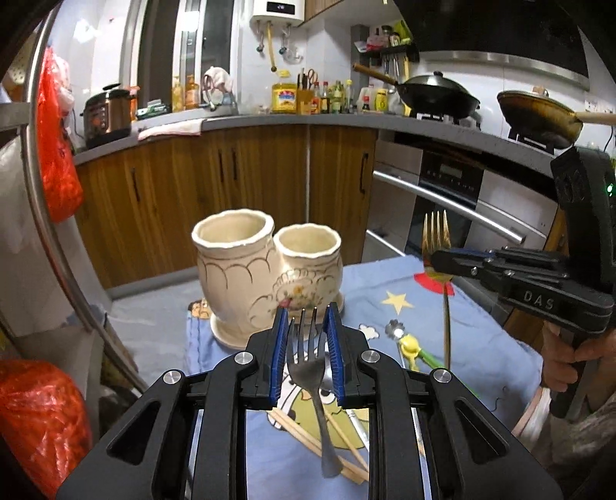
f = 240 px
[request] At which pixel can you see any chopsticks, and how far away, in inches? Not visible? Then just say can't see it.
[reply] column 308, row 438, 7.2 inches
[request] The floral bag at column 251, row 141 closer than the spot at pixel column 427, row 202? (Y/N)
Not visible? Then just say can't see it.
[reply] can't see it
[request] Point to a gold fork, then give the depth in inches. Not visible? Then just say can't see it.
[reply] column 437, row 237, 6.8 inches
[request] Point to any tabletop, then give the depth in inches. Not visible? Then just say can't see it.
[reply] column 500, row 346, 10.0 inches
